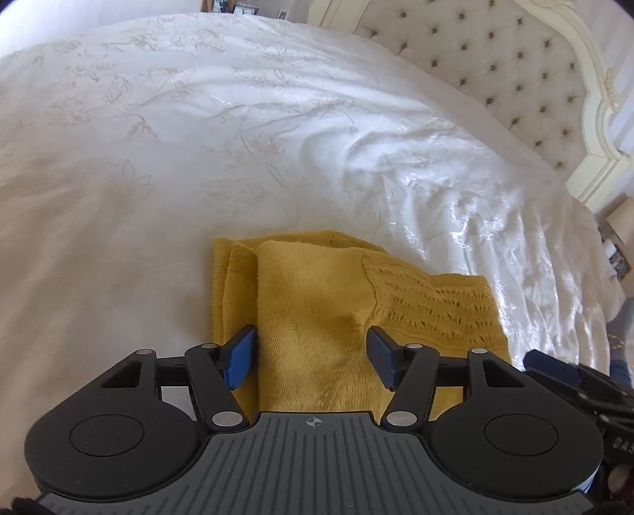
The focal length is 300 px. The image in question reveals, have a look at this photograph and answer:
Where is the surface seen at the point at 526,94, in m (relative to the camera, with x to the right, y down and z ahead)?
(0.987, -0.800, 0.928)

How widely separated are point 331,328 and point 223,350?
0.063 m

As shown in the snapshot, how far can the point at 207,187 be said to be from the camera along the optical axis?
0.740ft

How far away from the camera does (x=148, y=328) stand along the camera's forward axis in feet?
0.464

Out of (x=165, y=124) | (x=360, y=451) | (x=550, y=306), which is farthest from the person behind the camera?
(x=550, y=306)

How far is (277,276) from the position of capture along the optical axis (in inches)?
6.15

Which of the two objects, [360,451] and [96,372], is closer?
[360,451]

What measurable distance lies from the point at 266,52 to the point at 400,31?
99.1 centimetres

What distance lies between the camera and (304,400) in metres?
0.124

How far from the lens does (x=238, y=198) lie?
23.3 cm

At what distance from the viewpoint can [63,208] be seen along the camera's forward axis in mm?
153

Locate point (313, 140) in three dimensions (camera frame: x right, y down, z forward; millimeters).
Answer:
(-1, -158, 348)

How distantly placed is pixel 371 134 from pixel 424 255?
23.1 cm

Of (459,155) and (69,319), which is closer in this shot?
(69,319)

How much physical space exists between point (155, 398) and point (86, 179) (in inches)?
8.06

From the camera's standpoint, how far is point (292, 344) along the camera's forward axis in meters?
0.137

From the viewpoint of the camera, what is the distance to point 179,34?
407mm

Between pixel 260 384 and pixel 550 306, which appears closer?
pixel 260 384

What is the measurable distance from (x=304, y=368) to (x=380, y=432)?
0.079m

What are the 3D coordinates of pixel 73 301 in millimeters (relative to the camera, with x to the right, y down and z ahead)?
(-139, 20, 127)

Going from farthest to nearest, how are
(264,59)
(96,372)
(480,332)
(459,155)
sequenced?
(459,155) > (264,59) > (480,332) > (96,372)

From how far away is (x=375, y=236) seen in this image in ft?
0.916

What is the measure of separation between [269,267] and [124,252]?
0.317 ft
